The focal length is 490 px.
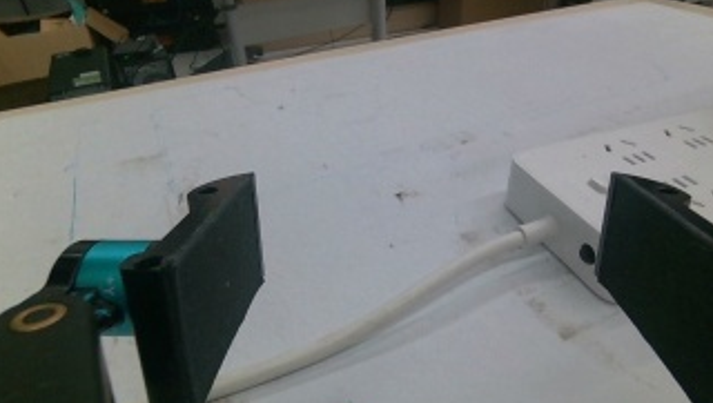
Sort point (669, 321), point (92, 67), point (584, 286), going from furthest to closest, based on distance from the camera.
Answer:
point (92, 67), point (584, 286), point (669, 321)

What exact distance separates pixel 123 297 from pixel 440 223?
0.644 feet

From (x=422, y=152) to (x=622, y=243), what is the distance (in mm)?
223

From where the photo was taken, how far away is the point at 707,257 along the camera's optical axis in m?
0.072

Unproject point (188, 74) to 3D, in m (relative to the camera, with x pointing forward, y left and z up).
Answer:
(2.276, 0.771, 0.586)

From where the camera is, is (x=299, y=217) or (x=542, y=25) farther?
(x=542, y=25)

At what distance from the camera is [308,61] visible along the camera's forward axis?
1.545 feet

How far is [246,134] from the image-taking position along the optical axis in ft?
1.156

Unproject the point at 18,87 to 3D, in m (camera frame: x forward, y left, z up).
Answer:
(2.005, 1.343, 0.454)

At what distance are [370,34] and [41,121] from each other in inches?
70.02

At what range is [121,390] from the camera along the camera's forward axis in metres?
0.186

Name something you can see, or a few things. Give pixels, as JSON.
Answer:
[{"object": "cord", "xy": [384, 317]}]

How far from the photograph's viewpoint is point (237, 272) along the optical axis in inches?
3.50

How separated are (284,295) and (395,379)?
0.218 feet

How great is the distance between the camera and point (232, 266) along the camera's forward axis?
87 mm

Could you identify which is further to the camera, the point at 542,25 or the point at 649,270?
the point at 542,25

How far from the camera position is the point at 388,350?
19.1cm

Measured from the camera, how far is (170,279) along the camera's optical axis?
6.7cm
